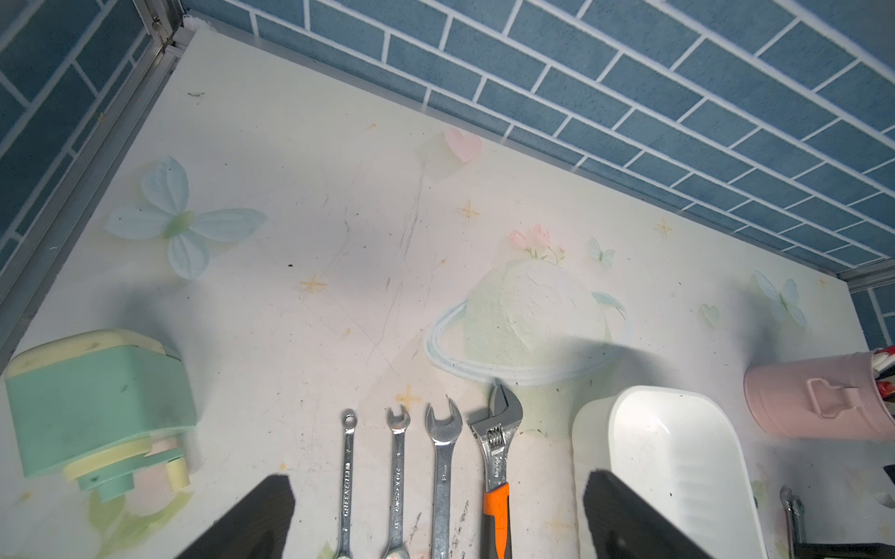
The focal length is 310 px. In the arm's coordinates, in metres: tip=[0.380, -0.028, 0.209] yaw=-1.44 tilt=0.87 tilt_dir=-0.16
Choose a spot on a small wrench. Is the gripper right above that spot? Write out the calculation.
Small wrench: at (349, 420)
Where the gripper would land: (364, 440)
Gap right in the image ~ -0.014 m
Gap up in the image ~ 0.015 m
Image right, in the arm's axes = (cos(yaw), sin(yaw)) = (cos(-1.44), sin(-1.44)) = (0.130, -0.991)
Image up, in the arm's axes = (-sin(yaw), cos(yaw)) = (0.991, 0.130)
Move = gap right * image right + gap up * image up = -0.014 * (0.130, -0.991) + 0.015 * (0.991, 0.130) = (0.013, 0.016) m
Goal = tip + move = (0.380, -0.028) + (0.013, 0.016) = (0.393, -0.012) m
Length of the move = sqrt(0.013**2 + 0.016**2) = 0.021 m
Lined up (within 0.02 m)? 0.021 >= 0.02, so no
